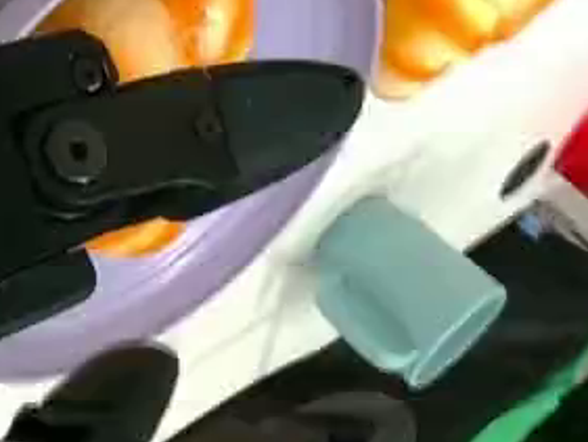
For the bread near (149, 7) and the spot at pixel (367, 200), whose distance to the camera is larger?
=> the spot at pixel (367, 200)
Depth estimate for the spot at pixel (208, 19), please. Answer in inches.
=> about 9.2 inches
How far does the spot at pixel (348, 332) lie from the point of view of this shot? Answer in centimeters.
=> about 45.6 centimeters
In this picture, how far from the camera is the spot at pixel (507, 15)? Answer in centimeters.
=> about 35.3 centimeters
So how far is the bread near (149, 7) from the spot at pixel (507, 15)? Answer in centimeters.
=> about 18.3 centimeters
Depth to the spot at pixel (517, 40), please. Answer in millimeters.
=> about 497 millimeters
